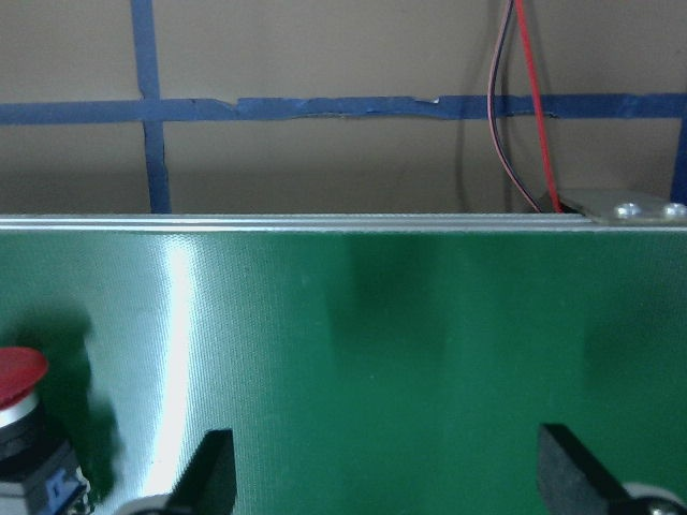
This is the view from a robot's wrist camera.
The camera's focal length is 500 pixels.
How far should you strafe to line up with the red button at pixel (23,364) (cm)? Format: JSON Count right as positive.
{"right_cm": -12.8}
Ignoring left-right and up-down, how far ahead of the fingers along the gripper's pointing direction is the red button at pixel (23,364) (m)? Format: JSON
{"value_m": 0.020}
